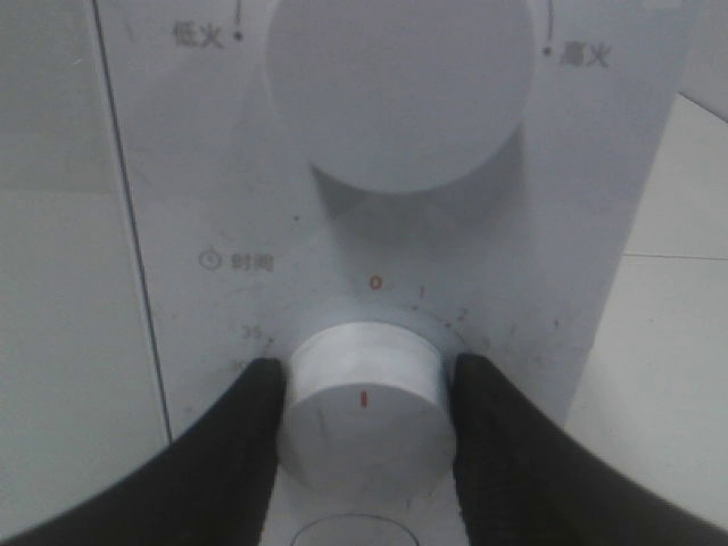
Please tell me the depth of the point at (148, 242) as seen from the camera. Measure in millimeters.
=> The depth is 111 millimetres.
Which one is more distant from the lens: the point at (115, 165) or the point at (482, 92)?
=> My answer is the point at (115, 165).
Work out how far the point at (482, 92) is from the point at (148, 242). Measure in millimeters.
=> About 70 millimetres apart.
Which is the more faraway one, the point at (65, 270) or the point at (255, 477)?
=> The point at (65, 270) is deeper.
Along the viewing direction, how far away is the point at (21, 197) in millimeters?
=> 107 millimetres.
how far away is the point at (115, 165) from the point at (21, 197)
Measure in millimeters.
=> approx 21 millimetres
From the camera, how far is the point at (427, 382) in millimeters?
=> 111 millimetres from the camera.
